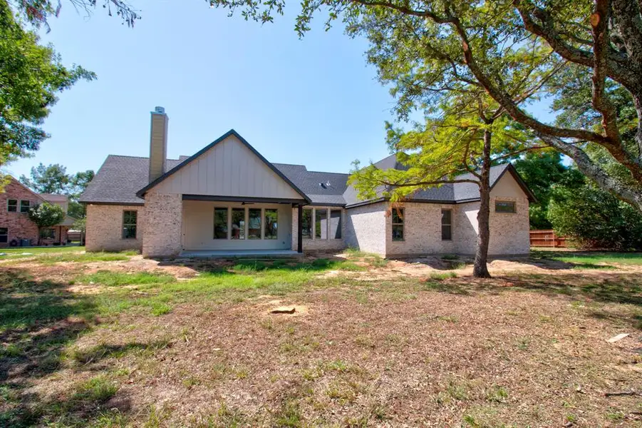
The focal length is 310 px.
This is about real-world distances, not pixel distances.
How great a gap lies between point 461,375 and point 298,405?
181cm

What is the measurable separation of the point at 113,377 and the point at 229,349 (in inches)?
48.4

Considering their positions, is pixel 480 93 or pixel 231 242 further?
pixel 231 242

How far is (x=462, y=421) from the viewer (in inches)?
99.3

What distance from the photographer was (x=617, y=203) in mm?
20672

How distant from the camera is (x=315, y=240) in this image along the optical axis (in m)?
19.0

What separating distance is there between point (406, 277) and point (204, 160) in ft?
32.9

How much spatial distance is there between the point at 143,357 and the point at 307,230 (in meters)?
15.5

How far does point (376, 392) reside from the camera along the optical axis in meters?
2.93

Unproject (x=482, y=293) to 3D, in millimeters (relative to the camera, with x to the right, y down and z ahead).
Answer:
(4052, 1990, 7664)

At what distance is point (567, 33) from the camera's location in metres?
5.46

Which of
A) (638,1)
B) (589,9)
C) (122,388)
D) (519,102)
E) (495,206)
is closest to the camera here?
(122,388)

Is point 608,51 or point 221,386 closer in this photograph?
point 221,386

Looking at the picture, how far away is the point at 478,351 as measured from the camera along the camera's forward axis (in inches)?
155

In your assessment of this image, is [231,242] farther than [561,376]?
Yes

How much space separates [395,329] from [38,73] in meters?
14.2

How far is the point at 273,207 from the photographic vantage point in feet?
58.1

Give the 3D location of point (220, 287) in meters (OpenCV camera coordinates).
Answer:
(-2.55, 1.87, 7.77)

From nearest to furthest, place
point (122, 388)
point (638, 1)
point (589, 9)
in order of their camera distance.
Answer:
point (122, 388), point (638, 1), point (589, 9)

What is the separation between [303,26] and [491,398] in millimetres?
5842

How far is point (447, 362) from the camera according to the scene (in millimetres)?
3604

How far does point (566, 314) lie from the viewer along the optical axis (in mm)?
5730

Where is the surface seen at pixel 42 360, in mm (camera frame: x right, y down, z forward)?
(-3298, 1733, 3621)
